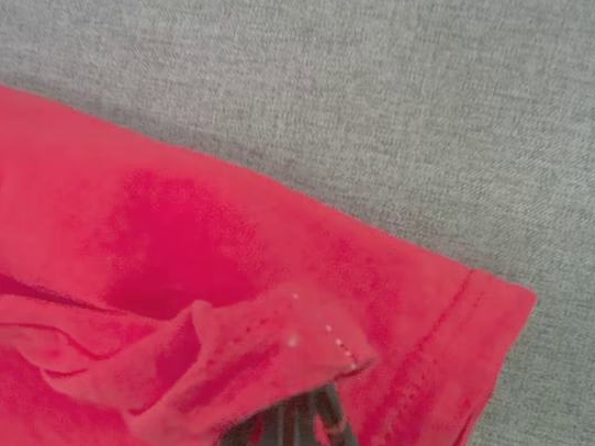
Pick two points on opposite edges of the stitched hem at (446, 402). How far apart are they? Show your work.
Physical size ≈ 2.3 cm
Edges: (394, 383), (480, 415)
Size in pixels = √((480 − 394)² + (415 − 383)²) = 92 px
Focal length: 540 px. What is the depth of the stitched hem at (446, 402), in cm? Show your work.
Distance from the camera = focal length × physical size / size in pixels = 540 × 2.3 / 92 = 13.5 cm
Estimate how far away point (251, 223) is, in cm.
13.6
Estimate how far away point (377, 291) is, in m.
0.140
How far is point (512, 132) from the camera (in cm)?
15.1
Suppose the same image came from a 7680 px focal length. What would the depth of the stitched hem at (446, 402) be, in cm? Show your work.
Distance from the camera = focal length × physical size / size in pixels = 7680 × 2.3 / 92 = 192.0 cm
